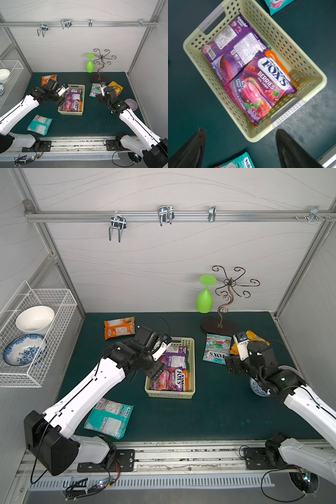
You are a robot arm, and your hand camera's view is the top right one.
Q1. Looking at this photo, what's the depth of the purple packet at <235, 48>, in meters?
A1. 0.251 m

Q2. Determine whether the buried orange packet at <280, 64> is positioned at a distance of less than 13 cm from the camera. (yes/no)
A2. no

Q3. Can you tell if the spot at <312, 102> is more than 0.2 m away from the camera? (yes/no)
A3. yes

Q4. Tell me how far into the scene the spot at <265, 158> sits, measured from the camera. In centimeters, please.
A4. 29.1 cm

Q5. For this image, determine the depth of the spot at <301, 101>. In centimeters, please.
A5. 20.9 cm

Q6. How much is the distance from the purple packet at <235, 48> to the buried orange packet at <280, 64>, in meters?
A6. 0.133 m

